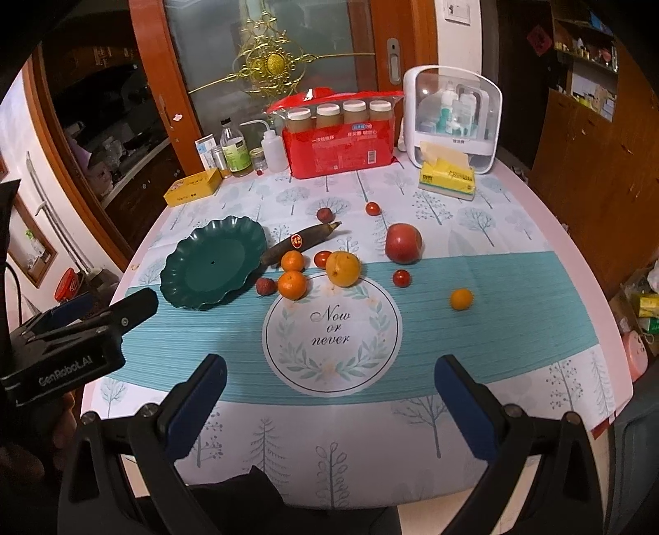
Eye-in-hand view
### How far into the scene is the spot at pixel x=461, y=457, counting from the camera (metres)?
Roughly 0.221 metres.

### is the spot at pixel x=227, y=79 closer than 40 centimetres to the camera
no

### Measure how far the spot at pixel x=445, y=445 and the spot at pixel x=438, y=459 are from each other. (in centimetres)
2.0 centimetres or so.

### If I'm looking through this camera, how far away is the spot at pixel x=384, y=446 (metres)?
Roughly 0.249 metres from the viewpoint.

